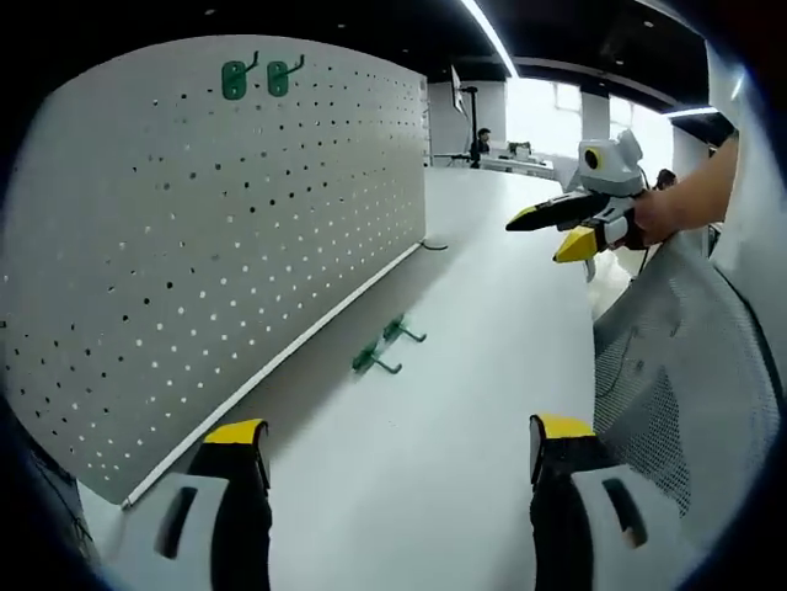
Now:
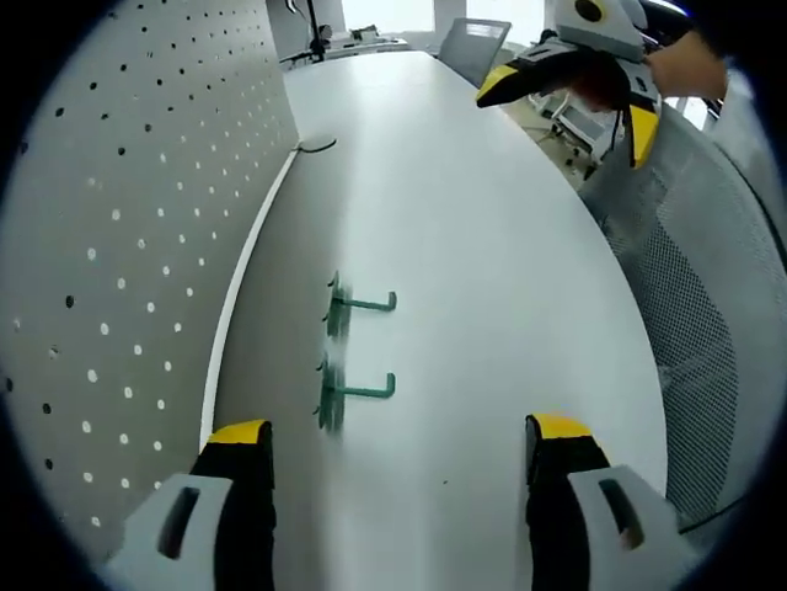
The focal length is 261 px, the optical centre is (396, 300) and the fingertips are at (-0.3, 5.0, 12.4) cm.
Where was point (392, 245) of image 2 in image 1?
[442, 314]
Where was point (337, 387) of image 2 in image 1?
[373, 357]
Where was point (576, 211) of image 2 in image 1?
[581, 333]
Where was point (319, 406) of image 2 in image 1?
[360, 357]
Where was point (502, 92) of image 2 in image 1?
[524, 224]
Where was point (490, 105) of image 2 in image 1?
[516, 230]
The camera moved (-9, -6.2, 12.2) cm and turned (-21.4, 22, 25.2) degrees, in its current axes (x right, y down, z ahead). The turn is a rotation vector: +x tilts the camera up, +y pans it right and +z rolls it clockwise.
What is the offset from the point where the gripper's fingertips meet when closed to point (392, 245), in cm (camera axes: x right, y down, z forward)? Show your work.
In image 1: (442, 314)
Lens distortion: small
Corrected for the turn = (442, 314) rotated by (21.4, -22, -25.2) degrees = (321, 216)
Parallax in x = 321 - 392 = -71 px
Pixels from centre = 321 - 396 = -75 px
Depth = (focal length * move right - pixels from centre * move ahead) / parallax = (261 * (-9) - (-75) * 12.2) / (-71) = (-2349 - (-915)) / (-71) = -1434 / (-71) = 20.2 cm
Right of the camera = (x - centre x) * depth / focal length = (392 - 396) * 20.2 / 261 = -0.3 cm
Down from the camera = (y - centre y) * depth / focal length = (245 - 300) * 20.2 / 261 = -4.3 cm
From the fingertips = (right, down, depth) - fingertips = (-0.3, -4.3, 20.2) - (-0.3, 5.0, 12.4) = (0.0, -9.3, 7.8) cm
Between the fingers? no
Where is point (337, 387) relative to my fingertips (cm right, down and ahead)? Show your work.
In image 1: (373, 357)
Lens distortion: small
Corrected for the turn = (373, 357) rotated by (21.4, -22, -25.2) degrees = (275, 289)
Parallax in y = 289 - 387 = -98 px
Pixels from centre = 289 - 300 = -11 px
Depth = (focal length * move down - pixels from centre * move ahead) / parallax = (261 * (-6.2) - (-11) * 12.2) / (-98) = (-1618.2 - (-134.2)) / (-98) = -1484 / (-98) = 15.1 cm
Right of the camera ≈ -3.6 cm
Down from the camera ≈ 5.3 cm
From the fingertips = (right, down, depth) - fingertips = (-3.6, 5.3, 15.1) - (-0.3, 5.0, 12.4) = (-3.3, 0.3, 2.7) cm
Between the fingers? no
